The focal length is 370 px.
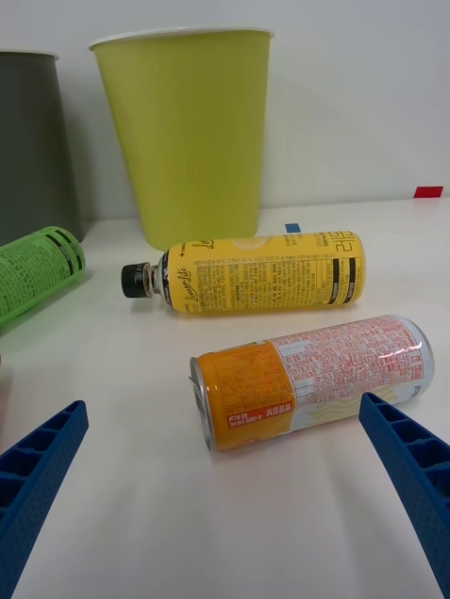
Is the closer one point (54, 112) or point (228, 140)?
point (228, 140)

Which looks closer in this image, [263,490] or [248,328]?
[263,490]

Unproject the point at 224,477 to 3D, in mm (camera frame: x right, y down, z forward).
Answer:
(0, 96, 197)

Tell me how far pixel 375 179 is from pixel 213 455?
0.54 meters

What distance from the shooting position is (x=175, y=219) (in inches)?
17.65

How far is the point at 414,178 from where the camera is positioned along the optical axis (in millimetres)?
598

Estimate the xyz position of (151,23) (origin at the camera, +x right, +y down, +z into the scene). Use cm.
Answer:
(-9.5, -35.9, 47.5)

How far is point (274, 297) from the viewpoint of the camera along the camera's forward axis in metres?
0.31

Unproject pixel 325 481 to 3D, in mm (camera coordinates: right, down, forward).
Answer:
(52, 95, 192)

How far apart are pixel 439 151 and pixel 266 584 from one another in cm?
63.5

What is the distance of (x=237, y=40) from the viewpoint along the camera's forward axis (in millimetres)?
346

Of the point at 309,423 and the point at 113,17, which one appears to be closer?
the point at 309,423

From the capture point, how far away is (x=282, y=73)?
0.51 meters

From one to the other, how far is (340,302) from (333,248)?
4.9cm

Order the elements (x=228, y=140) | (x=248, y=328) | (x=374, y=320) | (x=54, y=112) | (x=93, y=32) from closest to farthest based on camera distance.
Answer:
(x=374, y=320) → (x=248, y=328) → (x=228, y=140) → (x=54, y=112) → (x=93, y=32)

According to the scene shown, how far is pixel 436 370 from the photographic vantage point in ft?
0.84

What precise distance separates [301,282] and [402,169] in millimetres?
411

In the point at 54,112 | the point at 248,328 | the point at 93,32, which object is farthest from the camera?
the point at 93,32

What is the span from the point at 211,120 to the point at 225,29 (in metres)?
0.08

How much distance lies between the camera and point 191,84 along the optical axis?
14.12 inches

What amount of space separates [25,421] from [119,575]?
123 millimetres

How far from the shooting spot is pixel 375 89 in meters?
0.53

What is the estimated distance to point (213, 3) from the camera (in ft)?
1.53
